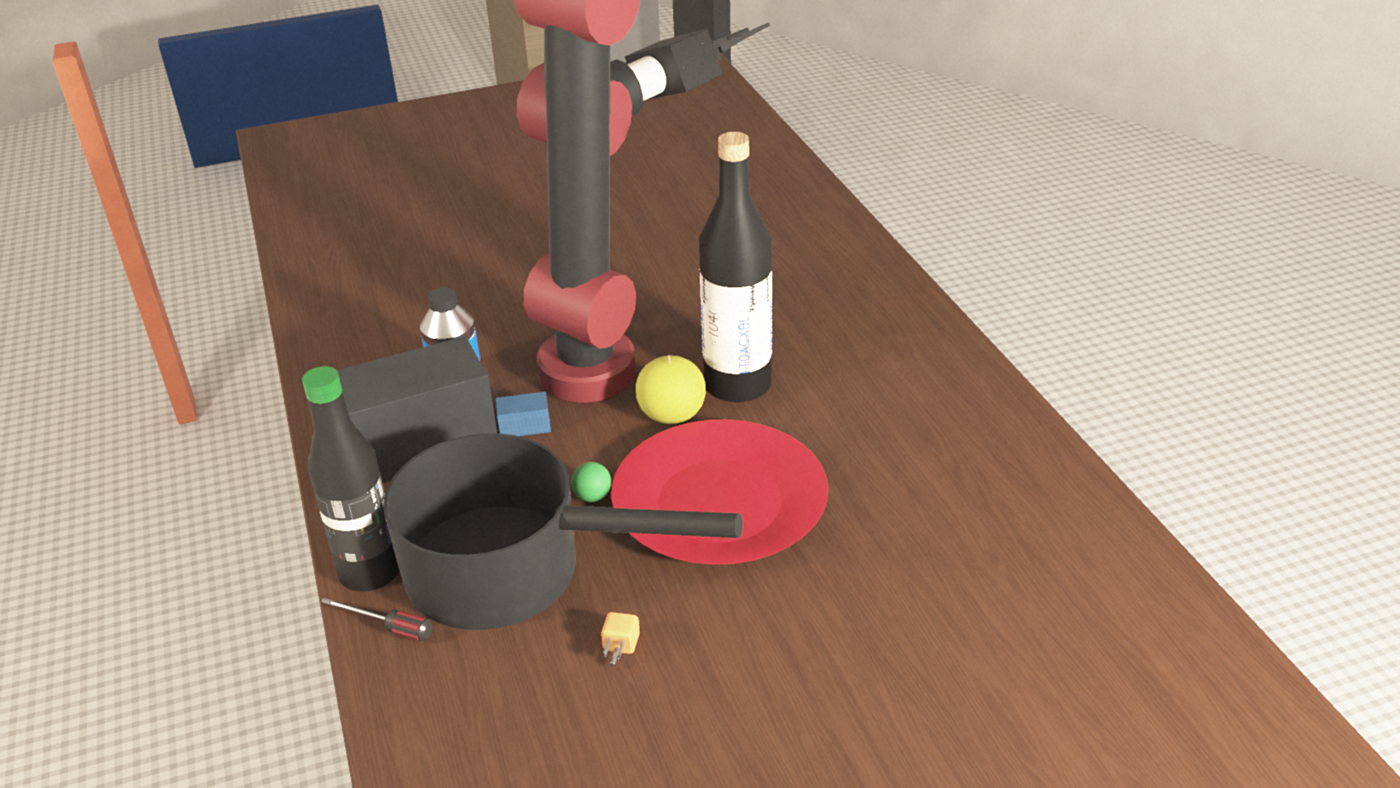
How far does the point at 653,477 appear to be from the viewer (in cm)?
135.6

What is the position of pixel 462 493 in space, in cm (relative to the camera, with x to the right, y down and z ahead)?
(-23.6, 9.9, 131.5)

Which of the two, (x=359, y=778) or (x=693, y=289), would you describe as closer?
(x=359, y=778)

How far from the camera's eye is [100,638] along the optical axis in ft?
7.521

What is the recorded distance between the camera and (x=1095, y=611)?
120.4 centimetres

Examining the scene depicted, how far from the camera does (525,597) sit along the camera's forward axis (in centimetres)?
120.0

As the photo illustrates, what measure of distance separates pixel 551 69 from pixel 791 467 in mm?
463

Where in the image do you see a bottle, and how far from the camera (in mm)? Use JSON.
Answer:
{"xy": [736, 283], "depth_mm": 1369}

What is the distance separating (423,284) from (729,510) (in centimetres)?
57.9

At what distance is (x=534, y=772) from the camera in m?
1.083

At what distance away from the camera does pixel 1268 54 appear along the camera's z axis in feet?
11.172

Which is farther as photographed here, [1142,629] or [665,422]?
[665,422]

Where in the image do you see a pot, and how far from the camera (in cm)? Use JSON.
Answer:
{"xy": [498, 513], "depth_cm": 132.6}

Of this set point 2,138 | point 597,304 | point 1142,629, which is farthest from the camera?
point 2,138

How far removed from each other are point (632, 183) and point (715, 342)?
51.8 centimetres

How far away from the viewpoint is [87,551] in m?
2.466

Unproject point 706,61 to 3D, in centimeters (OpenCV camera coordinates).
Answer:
(0.7, -36.6, 145.8)

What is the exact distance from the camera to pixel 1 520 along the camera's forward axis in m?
2.542

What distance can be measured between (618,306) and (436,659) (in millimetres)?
441
